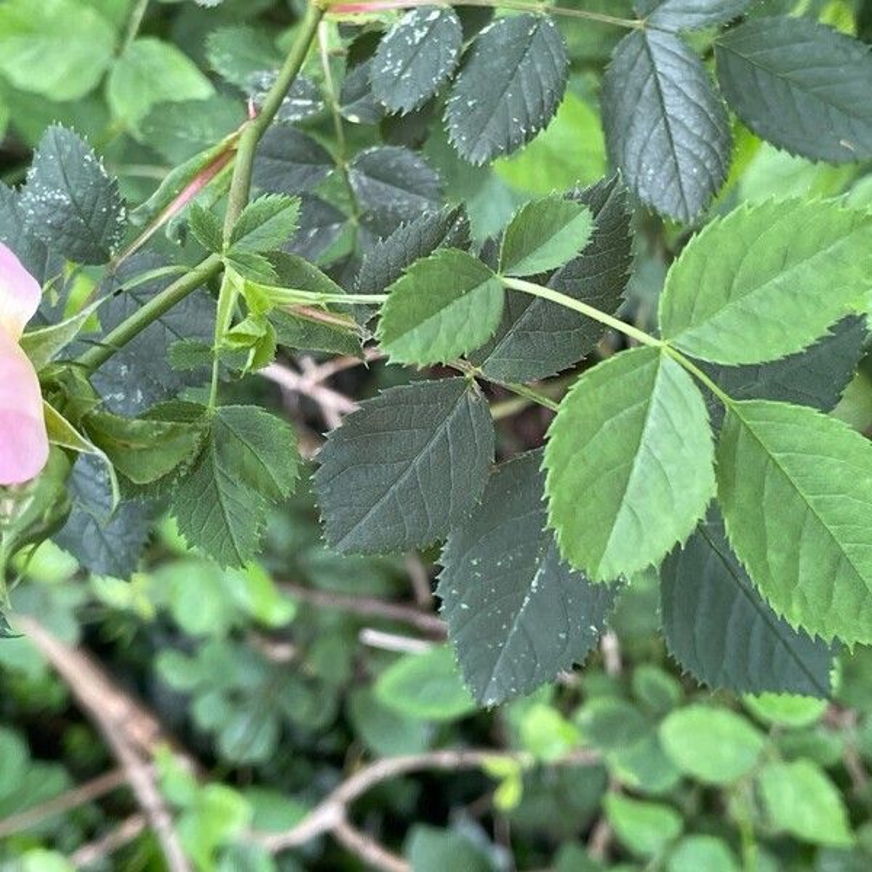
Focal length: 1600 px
Input: Looking at the picture, what's the actual width of the light green leaf located at (630, 464)? I need it in cm. A rough figure will do.
Output: 2
Input: Quick one: is the green leaflet located at (516, 590) under 5 cm wide?
Output: Yes.
